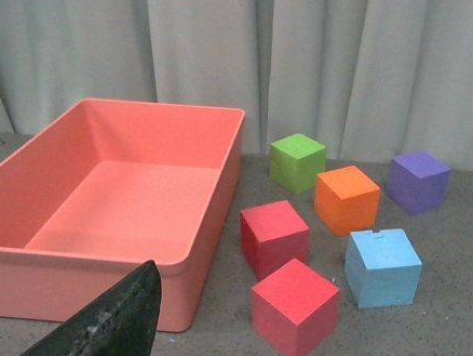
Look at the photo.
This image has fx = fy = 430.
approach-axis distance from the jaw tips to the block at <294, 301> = 0.21m
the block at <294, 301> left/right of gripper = Left
